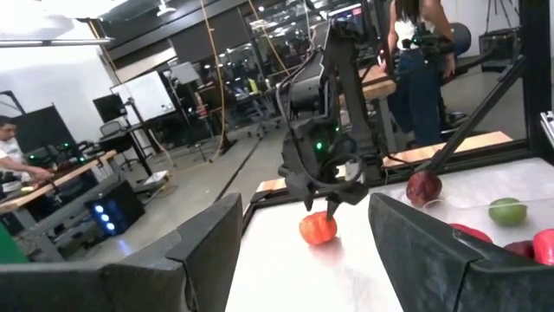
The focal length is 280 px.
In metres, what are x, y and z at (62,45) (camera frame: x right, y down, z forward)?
(-3.266, -1.703, 4.170)

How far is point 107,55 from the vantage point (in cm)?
485.6

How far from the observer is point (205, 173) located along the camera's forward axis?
4028 mm

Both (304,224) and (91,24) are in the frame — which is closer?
(304,224)

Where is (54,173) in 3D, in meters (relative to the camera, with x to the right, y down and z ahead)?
(-2.384, 0.158, 2.939)

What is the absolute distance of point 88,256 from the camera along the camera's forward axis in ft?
9.132

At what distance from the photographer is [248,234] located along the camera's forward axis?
743 mm

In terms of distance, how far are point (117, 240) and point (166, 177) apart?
1.249 metres

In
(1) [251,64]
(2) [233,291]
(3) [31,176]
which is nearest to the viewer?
(2) [233,291]

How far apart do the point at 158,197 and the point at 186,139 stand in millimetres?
1297

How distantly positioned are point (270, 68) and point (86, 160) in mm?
2870

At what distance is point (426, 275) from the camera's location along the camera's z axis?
7.1 cm

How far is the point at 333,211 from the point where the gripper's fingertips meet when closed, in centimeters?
45.9

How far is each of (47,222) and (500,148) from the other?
3.448m

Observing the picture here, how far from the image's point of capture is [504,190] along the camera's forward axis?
23.01 inches

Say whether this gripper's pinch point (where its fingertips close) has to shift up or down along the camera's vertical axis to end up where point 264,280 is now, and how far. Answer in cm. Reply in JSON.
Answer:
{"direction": "down", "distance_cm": 23.0}

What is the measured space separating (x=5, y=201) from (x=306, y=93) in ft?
10.643

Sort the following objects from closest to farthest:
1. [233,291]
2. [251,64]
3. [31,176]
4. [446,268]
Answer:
[446,268]
[233,291]
[31,176]
[251,64]

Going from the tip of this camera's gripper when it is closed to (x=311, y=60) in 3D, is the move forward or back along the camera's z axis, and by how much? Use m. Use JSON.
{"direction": "forward", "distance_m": 0.384}

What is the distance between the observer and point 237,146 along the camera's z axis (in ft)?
15.872

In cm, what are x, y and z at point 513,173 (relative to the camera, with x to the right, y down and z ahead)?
(52.6, 3.3, 62.4)

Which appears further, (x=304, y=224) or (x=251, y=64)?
(x=251, y=64)

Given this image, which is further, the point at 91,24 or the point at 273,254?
the point at 91,24

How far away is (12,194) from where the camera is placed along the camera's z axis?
2610 mm

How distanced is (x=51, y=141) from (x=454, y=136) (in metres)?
4.119

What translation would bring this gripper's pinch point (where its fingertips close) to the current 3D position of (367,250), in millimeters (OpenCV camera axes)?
(164, 164, 447)

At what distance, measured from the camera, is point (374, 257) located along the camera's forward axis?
534 millimetres
